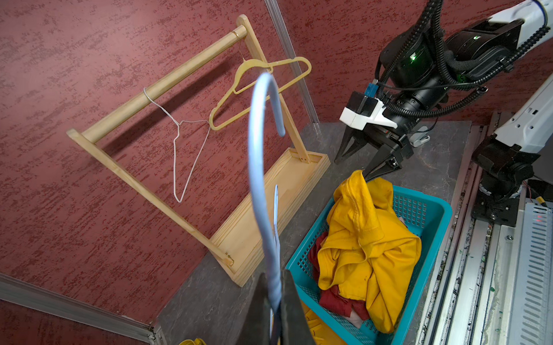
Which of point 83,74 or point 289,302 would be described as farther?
point 83,74

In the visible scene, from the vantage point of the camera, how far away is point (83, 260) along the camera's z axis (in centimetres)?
57.3

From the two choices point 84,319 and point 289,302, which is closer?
point 289,302

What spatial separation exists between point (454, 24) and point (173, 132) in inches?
36.69

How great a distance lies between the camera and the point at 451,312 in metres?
0.401

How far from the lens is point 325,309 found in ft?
1.388

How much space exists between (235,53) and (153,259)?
797 millimetres

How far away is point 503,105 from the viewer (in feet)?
2.055

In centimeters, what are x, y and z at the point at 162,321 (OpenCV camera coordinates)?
(-40.3, 50.7, 69.6)

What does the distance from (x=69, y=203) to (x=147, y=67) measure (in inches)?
16.68

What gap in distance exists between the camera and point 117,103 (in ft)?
1.838

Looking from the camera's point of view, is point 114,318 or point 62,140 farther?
point 114,318

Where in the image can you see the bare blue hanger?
[254,179]

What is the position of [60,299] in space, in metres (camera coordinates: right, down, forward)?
(-0.602, 0.338, 0.545)

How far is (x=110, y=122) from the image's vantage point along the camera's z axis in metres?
0.434

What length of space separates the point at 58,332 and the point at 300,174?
0.863 metres

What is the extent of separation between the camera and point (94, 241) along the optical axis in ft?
1.915

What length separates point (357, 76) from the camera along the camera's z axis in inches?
33.58
